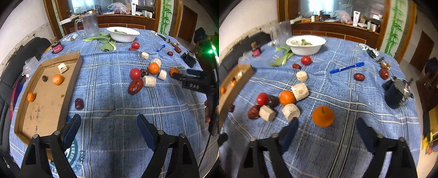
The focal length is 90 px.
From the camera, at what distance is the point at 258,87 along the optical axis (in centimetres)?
18.6

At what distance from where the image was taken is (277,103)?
0.15 metres

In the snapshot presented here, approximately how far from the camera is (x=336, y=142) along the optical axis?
0.396ft

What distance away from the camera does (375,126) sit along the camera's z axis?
129mm

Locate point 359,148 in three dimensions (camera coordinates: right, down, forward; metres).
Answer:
(0.053, 0.100, 0.110)

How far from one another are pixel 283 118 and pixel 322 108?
0.271 ft

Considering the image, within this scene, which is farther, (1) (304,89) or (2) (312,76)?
(2) (312,76)

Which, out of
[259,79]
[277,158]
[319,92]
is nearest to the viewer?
[277,158]

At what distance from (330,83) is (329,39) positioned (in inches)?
13.87

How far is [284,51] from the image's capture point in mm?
321

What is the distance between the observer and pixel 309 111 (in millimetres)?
156

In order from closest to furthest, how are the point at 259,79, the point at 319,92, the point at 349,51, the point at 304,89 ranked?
1. the point at 304,89
2. the point at 319,92
3. the point at 259,79
4. the point at 349,51

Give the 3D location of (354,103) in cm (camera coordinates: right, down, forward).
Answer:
(5.4, 3.0, 16.5)

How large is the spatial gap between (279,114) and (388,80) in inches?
12.67

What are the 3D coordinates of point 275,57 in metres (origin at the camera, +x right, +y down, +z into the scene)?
(-0.230, -0.143, 0.296)

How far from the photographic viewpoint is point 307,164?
0.09 m

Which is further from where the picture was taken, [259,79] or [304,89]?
[259,79]

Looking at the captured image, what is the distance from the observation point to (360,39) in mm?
658

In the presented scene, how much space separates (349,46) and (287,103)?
37.3 cm

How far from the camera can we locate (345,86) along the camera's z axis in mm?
193

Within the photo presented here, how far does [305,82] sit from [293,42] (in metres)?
0.21

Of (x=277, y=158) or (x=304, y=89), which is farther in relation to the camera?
(x=304, y=89)

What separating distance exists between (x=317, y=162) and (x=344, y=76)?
0.21 metres
